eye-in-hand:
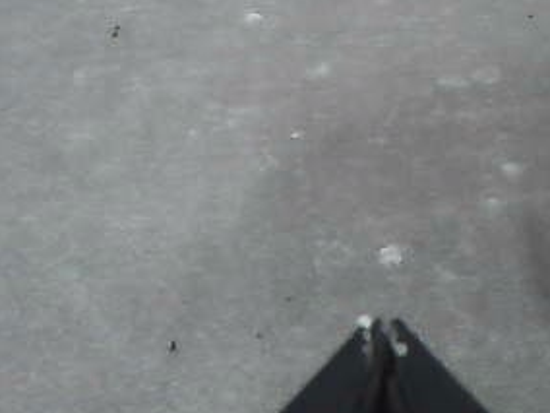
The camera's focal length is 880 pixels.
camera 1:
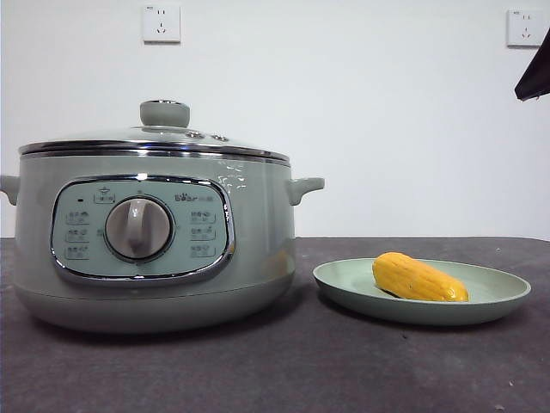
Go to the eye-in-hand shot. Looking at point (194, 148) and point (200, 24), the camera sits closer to point (194, 148).
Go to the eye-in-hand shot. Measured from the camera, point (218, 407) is 0.276 m away.
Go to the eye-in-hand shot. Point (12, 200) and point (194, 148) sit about 0.077 m from each other.
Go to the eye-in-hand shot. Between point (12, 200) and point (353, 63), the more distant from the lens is point (353, 63).
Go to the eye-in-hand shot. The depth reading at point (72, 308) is 0.321 m.
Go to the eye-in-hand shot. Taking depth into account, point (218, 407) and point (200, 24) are 0.281 m apart.
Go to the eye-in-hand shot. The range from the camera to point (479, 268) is 0.313 m.
